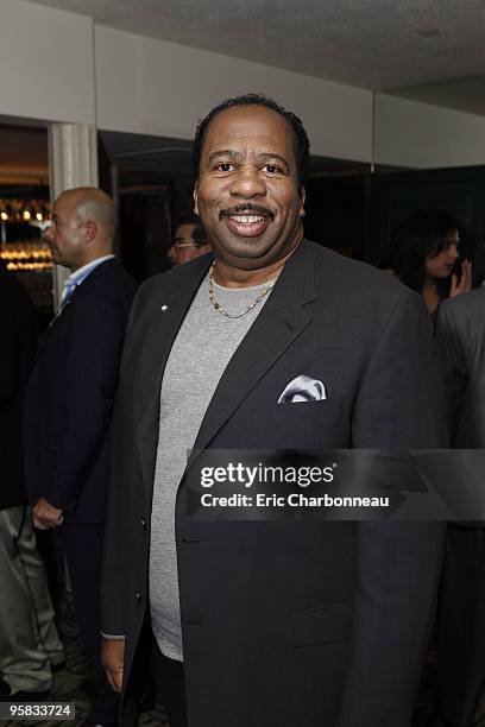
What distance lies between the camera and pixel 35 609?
119 inches

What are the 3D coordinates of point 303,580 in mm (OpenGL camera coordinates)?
(105, -374, -1334)

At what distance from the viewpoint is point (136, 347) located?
5.33ft

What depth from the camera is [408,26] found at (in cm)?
401

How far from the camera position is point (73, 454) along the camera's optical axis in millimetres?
2438

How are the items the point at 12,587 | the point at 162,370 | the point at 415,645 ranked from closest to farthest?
1. the point at 415,645
2. the point at 162,370
3. the point at 12,587

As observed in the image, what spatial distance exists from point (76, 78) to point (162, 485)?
2.98 m

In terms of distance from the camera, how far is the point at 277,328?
52.7 inches

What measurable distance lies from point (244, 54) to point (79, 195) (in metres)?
2.28

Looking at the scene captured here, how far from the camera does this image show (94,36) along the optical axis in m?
3.96

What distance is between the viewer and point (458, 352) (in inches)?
93.4

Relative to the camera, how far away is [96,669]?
103 inches

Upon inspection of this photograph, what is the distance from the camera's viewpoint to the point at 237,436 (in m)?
1.32

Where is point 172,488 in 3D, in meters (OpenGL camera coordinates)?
(-0.13, -0.23, -1.45)

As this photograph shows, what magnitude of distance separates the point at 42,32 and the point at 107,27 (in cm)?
46

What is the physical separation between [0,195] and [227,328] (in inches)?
426

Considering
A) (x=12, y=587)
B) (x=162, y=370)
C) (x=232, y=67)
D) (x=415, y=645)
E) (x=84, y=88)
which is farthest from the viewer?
(x=232, y=67)

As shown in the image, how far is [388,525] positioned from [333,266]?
465 mm

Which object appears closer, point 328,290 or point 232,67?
point 328,290

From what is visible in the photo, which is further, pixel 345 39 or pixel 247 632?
pixel 345 39

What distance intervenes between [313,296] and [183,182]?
6921mm

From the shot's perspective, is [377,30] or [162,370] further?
[377,30]

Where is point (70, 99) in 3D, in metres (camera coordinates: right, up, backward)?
(-0.85, 1.31, -3.85)
